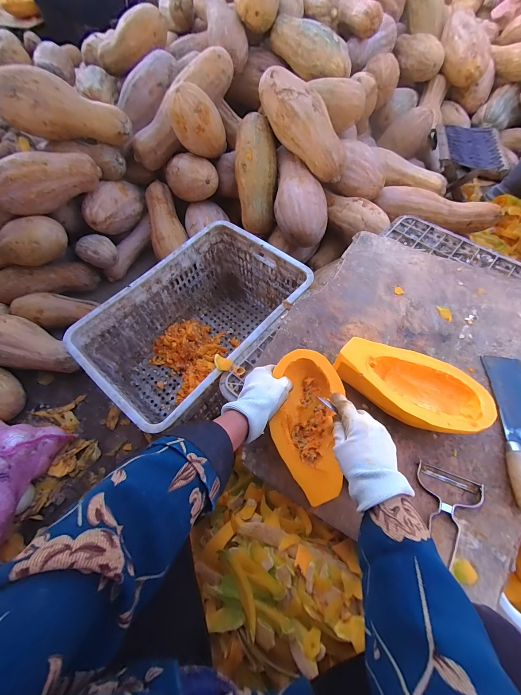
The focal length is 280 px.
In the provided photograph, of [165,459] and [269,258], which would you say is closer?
[165,459]

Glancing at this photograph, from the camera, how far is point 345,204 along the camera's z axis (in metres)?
0.873

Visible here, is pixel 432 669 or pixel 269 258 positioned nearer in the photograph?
pixel 432 669

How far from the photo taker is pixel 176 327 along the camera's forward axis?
2.923 feet

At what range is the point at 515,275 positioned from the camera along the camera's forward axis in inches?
25.59

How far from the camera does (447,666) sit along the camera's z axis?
0.219m

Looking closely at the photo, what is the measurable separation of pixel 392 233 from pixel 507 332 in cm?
35.0

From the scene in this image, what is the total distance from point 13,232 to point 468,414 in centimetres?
119.0

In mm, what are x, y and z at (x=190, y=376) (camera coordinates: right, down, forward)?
(-208, 87, 852)

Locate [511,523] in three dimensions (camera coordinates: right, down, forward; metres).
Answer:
(0.371, 0.261, 0.422)

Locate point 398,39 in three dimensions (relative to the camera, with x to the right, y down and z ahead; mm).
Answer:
(563, -1257, 1163)

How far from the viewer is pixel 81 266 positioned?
98.8cm

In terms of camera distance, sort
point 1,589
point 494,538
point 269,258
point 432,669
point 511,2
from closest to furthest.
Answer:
point 1,589, point 432,669, point 494,538, point 269,258, point 511,2

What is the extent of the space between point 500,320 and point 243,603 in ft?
2.332

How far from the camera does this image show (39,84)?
0.756 metres

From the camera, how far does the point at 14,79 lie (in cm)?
73.3

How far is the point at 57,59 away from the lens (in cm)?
101.6

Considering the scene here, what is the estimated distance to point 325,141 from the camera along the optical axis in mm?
790

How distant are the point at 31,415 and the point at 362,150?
4.144ft

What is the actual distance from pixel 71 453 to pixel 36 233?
25.20 inches

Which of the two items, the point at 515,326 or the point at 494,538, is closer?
the point at 494,538

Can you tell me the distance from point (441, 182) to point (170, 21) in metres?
1.119

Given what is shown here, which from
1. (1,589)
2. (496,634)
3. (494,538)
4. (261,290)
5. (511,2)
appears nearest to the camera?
(1,589)
